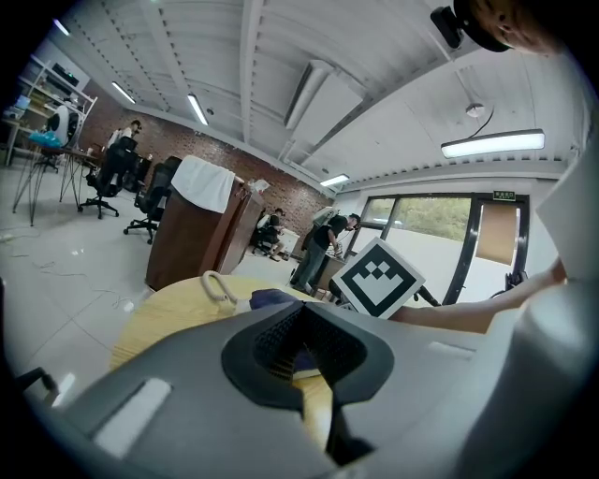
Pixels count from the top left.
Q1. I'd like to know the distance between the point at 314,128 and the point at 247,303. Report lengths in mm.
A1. 2643 mm.

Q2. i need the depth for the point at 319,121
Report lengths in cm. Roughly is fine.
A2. 182 cm.

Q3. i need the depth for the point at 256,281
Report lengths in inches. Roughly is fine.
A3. 18 in.

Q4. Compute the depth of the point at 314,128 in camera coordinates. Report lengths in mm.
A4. 2039 mm.

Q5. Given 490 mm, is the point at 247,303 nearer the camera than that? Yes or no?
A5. Yes.

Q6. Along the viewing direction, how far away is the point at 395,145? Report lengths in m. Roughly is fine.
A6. 1.90 m.

